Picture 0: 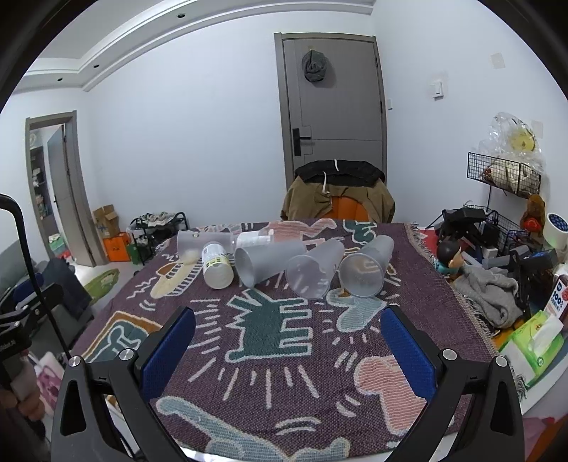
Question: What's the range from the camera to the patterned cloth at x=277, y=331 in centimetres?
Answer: Approximately 34cm.

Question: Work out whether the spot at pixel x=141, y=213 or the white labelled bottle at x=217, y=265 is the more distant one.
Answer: The spot at pixel x=141, y=213.

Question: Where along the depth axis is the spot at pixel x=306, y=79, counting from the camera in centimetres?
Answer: Approximately 143cm.

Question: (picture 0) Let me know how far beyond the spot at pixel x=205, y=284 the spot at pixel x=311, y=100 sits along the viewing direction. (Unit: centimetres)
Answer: Approximately 105cm.

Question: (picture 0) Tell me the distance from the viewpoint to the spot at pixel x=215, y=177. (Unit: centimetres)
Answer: Approximately 185cm.

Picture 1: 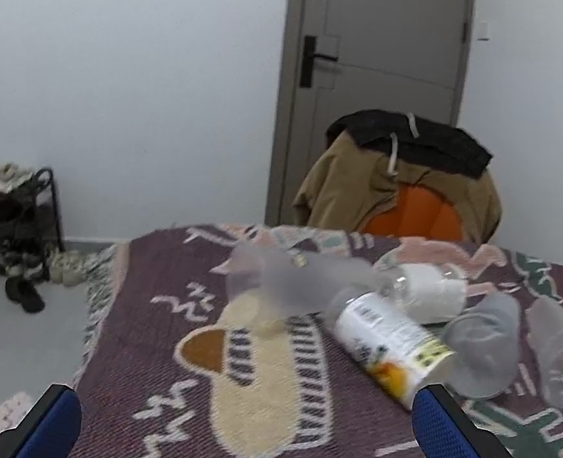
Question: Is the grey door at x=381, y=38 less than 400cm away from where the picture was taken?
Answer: Yes.

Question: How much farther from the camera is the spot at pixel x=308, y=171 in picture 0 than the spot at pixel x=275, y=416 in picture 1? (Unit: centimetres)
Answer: 89cm.

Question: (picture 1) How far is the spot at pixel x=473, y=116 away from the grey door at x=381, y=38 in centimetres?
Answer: Approximately 55cm.

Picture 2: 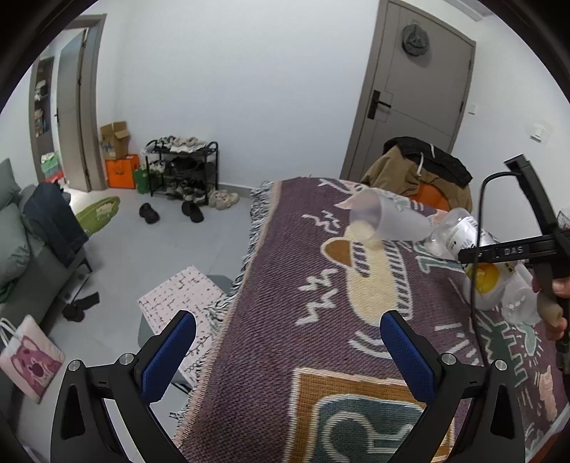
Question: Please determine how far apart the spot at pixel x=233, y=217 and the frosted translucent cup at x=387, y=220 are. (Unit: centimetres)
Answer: Approximately 148cm.

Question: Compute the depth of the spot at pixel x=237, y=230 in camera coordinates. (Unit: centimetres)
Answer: Approximately 156cm.

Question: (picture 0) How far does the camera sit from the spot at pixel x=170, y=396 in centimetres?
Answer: Approximately 22cm.

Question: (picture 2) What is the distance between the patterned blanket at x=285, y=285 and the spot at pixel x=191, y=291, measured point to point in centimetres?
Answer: Approximately 44cm.

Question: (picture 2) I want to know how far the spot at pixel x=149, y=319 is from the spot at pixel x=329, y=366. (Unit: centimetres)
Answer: Approximately 52cm.

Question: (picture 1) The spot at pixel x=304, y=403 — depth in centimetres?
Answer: Approximately 31cm.

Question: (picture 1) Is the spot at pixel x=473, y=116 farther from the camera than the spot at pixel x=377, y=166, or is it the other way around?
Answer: The spot at pixel x=473, y=116.

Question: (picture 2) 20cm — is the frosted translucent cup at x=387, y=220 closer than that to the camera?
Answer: No.

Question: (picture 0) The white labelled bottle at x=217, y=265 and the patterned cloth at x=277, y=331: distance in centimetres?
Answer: Approximately 18cm.

